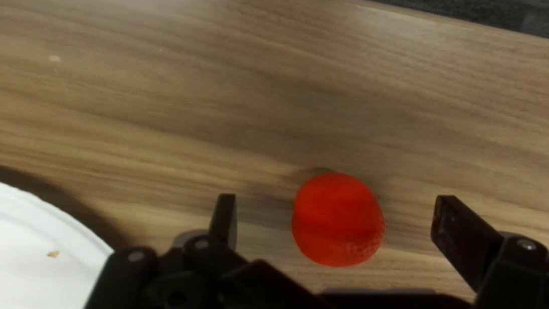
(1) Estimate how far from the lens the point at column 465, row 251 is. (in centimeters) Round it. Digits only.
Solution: 14
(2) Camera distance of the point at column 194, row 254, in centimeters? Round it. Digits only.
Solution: 11
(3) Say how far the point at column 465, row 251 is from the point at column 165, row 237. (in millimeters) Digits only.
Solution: 146
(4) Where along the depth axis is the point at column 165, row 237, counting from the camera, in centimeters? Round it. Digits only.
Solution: 20
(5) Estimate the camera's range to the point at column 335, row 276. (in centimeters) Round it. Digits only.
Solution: 22
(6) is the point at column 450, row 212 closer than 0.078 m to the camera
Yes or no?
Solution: no
